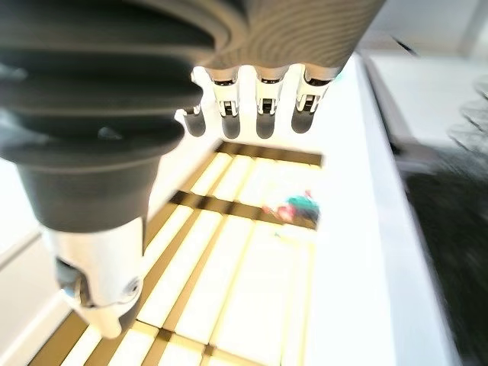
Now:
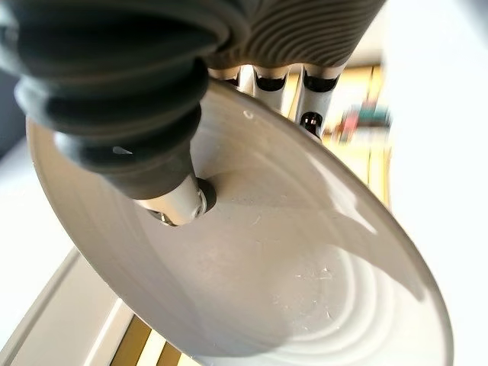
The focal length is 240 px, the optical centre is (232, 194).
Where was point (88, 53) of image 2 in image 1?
on the gripper
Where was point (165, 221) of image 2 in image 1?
on the gripper
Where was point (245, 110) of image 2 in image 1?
moved
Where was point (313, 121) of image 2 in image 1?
moved
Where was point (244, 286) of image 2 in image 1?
out of view
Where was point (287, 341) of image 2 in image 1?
out of view
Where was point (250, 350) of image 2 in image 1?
out of view
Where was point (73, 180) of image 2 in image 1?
out of view
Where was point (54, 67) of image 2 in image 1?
on the gripper
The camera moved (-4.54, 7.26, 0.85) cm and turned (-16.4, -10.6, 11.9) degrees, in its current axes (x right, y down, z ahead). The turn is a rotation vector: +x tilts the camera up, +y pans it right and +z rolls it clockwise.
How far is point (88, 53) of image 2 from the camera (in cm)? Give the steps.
Match in image 1: it moves with the camera, so can't triangulate
Estimated depth ≈ 4.3 cm
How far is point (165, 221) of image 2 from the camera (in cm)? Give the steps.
Match in image 1: it moves with the camera, so can't triangulate
Estimated depth ≈ 10.3 cm
